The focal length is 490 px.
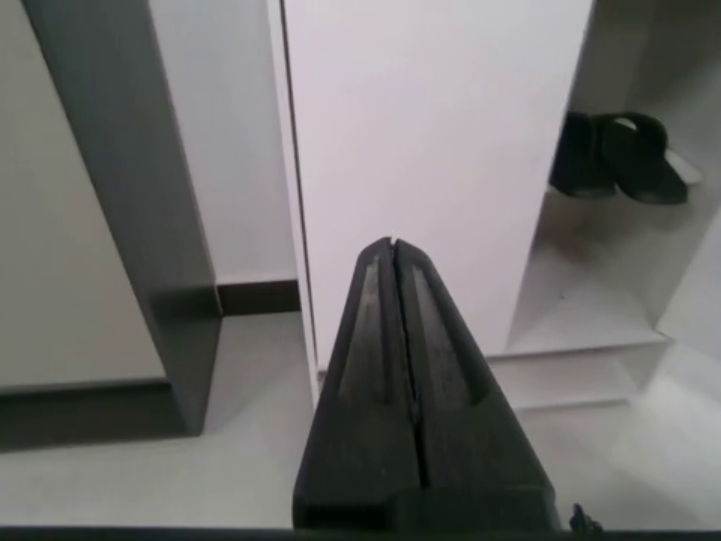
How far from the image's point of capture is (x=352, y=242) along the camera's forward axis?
502 millimetres

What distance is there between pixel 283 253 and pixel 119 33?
0.410 metres

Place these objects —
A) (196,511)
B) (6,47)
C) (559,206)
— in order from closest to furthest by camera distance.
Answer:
(6,47)
(196,511)
(559,206)

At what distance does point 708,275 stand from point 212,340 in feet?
2.284

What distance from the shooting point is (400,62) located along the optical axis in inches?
15.60

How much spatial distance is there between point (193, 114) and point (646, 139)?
58.0 cm

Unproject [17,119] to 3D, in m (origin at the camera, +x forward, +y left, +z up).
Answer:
(0.390, 0.273, 0.120)

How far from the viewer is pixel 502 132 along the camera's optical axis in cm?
44.8

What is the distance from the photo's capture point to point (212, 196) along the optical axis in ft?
2.458

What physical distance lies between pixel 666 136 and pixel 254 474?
67.6 cm

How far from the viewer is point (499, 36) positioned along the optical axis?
0.395 m

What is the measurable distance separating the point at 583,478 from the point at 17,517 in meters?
0.742

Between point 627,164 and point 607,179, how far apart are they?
0.039 m

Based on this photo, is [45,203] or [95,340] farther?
[95,340]

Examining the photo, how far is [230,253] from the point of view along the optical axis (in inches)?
32.29

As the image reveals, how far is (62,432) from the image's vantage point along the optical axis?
685 millimetres

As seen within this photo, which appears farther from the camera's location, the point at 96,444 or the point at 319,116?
the point at 96,444

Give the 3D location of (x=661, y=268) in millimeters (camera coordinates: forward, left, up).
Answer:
(667, -399, 3)

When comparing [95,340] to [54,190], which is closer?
[54,190]

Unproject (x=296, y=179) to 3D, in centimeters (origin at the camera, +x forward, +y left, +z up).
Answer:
(44.6, 5.8, 8.1)

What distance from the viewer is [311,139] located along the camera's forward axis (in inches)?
16.72

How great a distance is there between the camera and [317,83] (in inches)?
15.59

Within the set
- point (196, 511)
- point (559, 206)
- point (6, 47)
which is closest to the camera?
point (6, 47)
